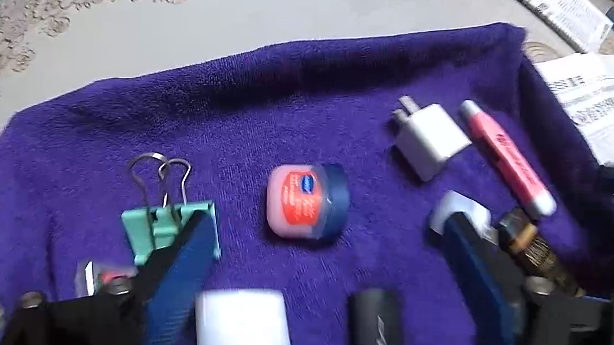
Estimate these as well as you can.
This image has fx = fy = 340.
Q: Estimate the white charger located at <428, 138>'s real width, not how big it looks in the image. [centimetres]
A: The physical width of the white charger located at <428, 138> comes out to 3.2 centimeters.
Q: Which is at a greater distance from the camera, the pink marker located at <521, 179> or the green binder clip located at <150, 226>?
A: From the camera's viewpoint, the farther of the pink marker located at <521, 179> and the green binder clip located at <150, 226> is the pink marker.
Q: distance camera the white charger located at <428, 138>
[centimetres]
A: Seen from the camera, the white charger located at <428, 138> lies at a depth of 16.3 centimeters.
